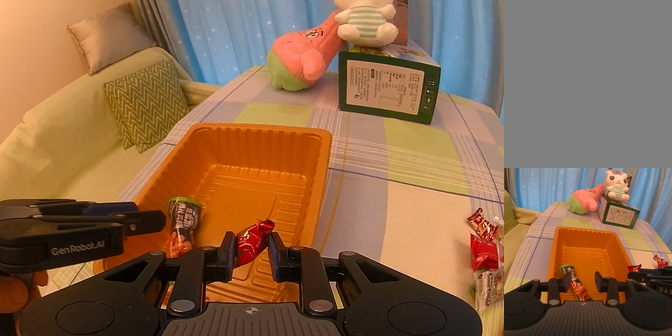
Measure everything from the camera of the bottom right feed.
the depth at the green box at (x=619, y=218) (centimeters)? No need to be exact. Looks like 50 cm.
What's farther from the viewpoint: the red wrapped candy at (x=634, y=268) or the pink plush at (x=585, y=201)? The more distant is the pink plush.
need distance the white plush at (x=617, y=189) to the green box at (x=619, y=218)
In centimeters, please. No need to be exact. Close to 16 cm.
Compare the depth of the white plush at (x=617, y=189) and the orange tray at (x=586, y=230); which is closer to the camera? It's the orange tray.
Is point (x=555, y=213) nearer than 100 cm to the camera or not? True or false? true
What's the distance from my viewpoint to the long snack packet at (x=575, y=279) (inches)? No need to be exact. 9 in, roughly.
